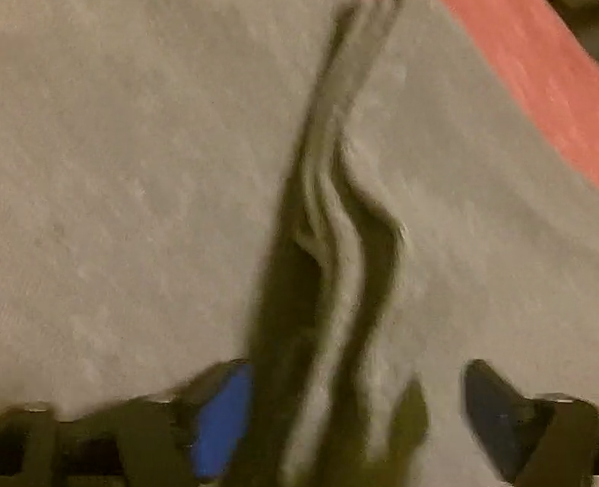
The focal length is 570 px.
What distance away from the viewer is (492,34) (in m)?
0.441

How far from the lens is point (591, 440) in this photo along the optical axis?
81mm

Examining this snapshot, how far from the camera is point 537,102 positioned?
47.6cm

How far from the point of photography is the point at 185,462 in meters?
0.081

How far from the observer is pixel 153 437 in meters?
0.088

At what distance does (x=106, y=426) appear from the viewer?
91 mm

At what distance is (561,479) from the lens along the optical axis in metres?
0.072
